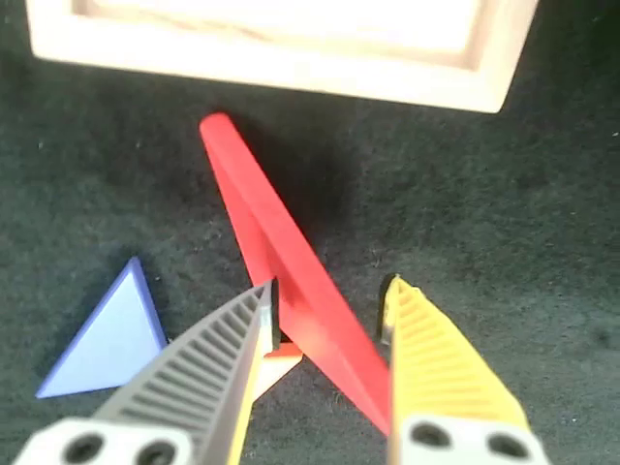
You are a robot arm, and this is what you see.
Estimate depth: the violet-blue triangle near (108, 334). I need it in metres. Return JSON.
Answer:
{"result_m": 0.156}
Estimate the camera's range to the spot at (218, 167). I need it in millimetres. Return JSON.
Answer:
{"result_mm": 126}
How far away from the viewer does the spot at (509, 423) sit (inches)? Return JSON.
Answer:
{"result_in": 3.1}
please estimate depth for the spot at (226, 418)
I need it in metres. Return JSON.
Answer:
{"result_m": 0.085}
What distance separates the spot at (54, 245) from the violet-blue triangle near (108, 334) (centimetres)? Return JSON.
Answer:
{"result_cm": 3.6}
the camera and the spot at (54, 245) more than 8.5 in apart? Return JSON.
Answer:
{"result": false}
